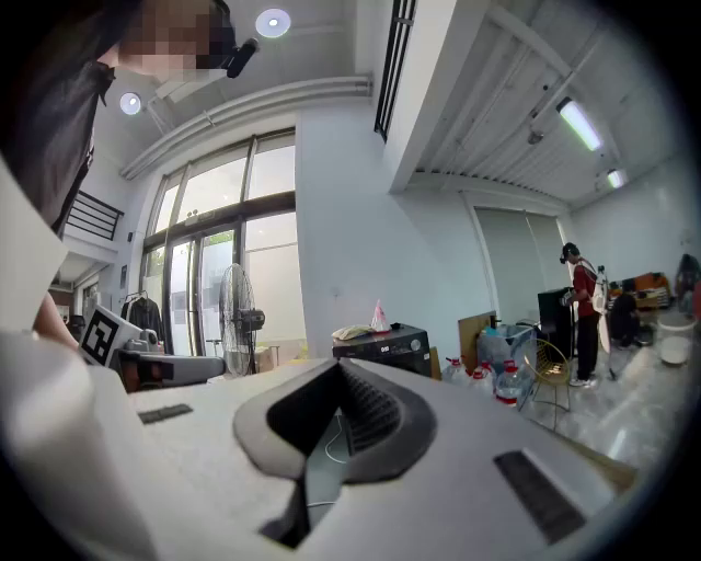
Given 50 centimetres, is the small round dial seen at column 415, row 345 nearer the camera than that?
no

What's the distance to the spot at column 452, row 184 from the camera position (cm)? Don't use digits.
one hundred eighty-one centimetres

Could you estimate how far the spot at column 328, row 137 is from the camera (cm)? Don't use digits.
two hundred three centimetres

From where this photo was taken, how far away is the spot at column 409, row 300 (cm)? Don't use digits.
one hundred seventy centimetres

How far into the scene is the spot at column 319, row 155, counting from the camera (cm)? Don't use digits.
one hundred ninety-seven centimetres

